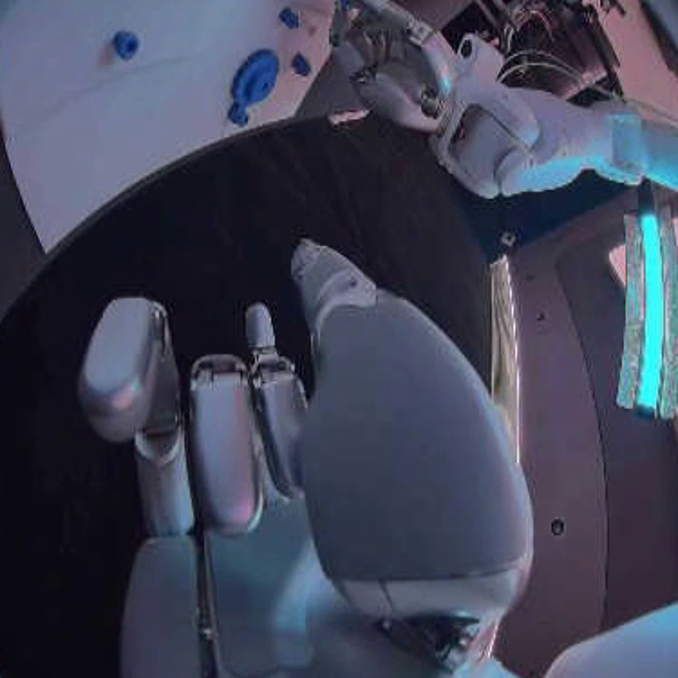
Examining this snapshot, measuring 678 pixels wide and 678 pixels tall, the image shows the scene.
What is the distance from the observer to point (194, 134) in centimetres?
20.0

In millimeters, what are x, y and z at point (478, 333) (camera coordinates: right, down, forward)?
(993, -40, 1574)

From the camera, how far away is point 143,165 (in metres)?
0.166

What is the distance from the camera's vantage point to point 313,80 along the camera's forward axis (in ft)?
0.977

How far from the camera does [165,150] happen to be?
0.181m

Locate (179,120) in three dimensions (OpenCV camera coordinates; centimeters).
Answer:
(-14.9, -17.1, 16.7)

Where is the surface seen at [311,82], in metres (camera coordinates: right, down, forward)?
(-0.038, -0.320, 0.298)

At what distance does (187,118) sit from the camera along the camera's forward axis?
0.173 m

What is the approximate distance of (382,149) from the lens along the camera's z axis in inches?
53.49

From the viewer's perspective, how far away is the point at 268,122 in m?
0.305

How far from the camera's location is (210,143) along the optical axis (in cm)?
23.7

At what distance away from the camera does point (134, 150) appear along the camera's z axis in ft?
0.471
